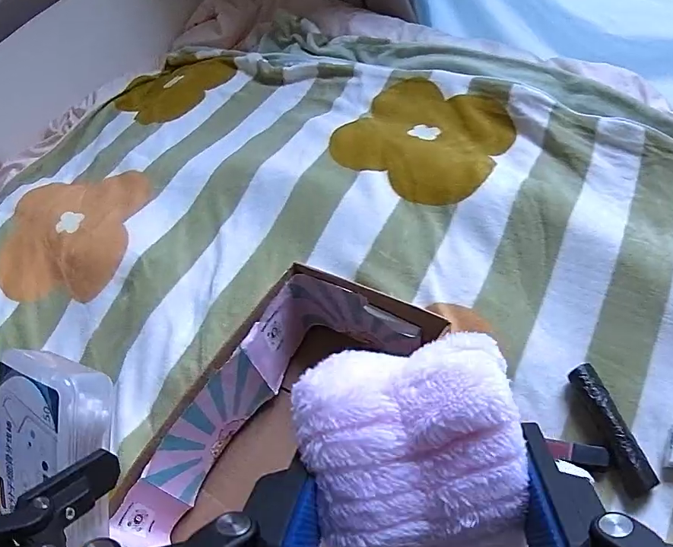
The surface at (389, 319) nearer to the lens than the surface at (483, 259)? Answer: Yes
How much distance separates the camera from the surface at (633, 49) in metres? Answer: 0.765 m
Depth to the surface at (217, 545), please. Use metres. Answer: 0.069 m
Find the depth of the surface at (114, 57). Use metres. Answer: 0.845 m
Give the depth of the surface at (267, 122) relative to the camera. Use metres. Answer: 0.731 m
